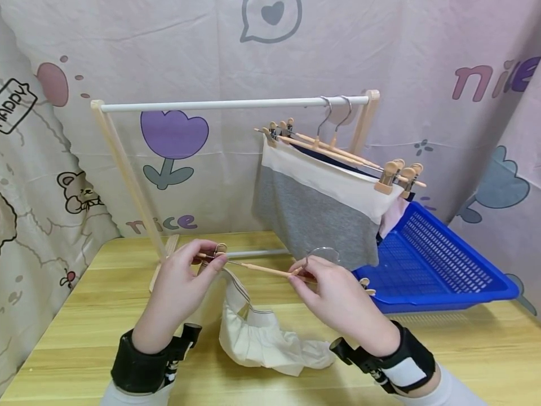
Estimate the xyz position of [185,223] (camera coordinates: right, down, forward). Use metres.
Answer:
(-0.253, 0.067, 0.740)

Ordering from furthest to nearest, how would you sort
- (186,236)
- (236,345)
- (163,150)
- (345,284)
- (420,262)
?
(186,236), (420,262), (163,150), (236,345), (345,284)

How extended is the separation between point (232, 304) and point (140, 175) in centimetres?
41.2

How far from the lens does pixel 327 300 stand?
0.341 metres

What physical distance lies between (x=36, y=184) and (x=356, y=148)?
0.666 m

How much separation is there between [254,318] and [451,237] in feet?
1.590

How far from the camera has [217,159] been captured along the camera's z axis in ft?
1.983

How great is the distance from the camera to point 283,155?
51.9 cm

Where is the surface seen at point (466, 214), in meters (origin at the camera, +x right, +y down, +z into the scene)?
(0.479, 0.031, 0.696)

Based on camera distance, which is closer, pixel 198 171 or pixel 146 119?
pixel 146 119

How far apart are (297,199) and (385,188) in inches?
7.19

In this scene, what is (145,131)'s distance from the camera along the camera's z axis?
20.89 inches

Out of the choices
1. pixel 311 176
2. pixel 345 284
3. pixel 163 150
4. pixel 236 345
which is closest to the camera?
pixel 345 284

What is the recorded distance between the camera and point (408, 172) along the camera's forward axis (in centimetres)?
36.6

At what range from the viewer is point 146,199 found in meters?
0.650

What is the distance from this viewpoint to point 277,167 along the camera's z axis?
0.535 meters

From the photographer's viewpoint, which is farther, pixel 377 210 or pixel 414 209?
pixel 414 209

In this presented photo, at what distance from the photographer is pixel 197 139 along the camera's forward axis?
56.5 centimetres

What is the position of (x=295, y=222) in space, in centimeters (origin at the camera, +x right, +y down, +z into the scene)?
(5.1, 4.6, 55.4)

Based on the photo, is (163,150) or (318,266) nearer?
(318,266)

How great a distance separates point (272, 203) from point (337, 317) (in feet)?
1.063

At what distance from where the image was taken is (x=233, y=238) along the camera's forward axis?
0.755 m

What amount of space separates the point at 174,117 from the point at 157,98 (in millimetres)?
51
